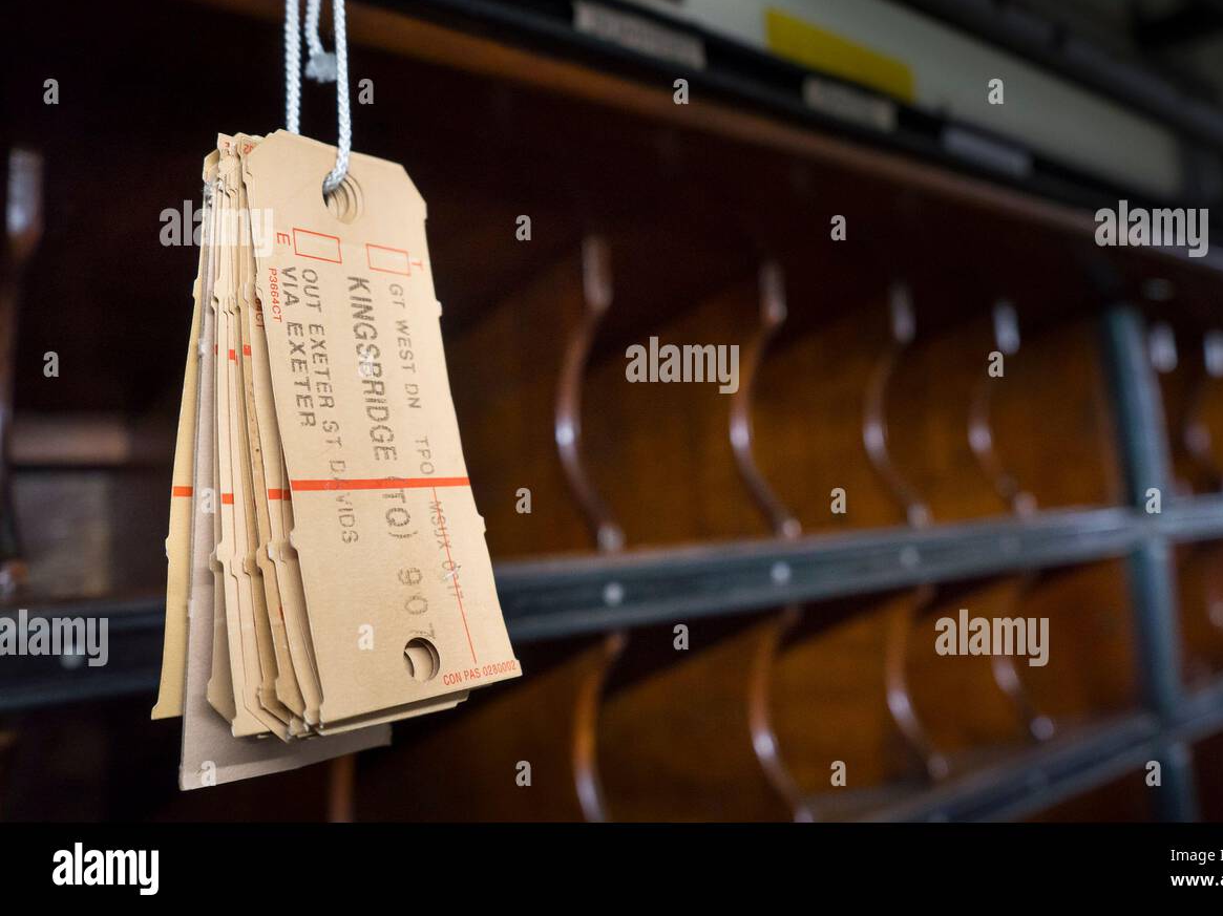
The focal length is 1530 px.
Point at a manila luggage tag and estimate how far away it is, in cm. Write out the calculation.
Pixel: (203, 716)
Endpoints: (208, 219), (246, 775)
Apparent size = √((246 − 208)² + (775 − 219)²) = 557 px
Physical size ≈ 11.5 cm
Depth = focal length × physical size / apparent size = 1530 × 11.5 / 557 = 31.6 cm
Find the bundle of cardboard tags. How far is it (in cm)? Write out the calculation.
Pixel: (315, 475)
Endpoints: (310, 143), (321, 760)
Apparent size = √((321 − 310)² + (760 − 143)²) = 617 px
Physical size ≈ 12.8 cm
Depth = focal length × physical size / apparent size = 1530 × 12.8 / 617 = 31.7 cm
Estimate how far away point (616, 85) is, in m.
0.46
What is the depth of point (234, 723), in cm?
30.5
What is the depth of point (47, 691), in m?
0.39
